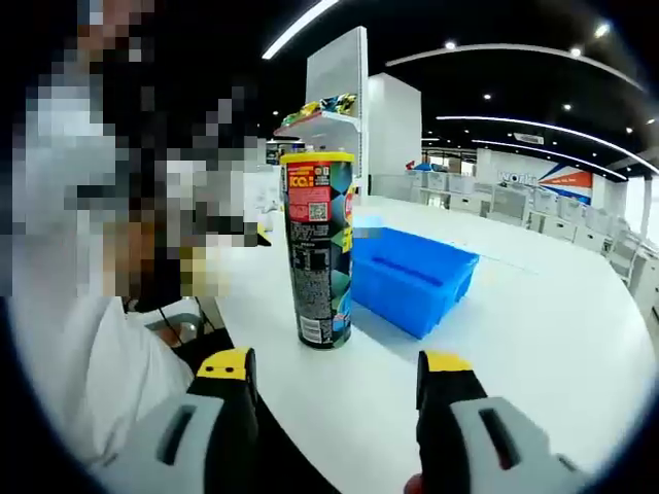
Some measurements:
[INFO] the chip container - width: 2.3 in.
